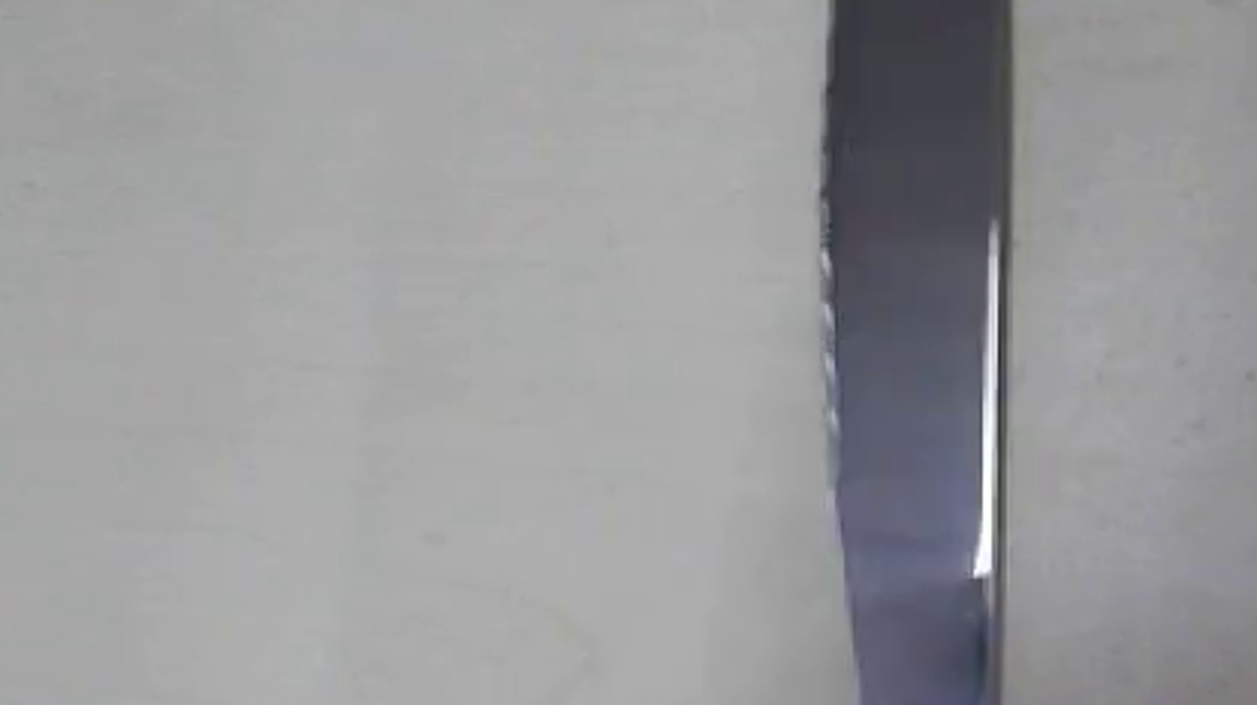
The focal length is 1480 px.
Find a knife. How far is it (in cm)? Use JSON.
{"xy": [917, 477], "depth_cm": 13.6}
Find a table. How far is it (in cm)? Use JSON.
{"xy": [308, 323], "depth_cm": 15.5}
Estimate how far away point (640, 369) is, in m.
0.145
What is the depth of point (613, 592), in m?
0.143
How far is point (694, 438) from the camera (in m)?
0.142
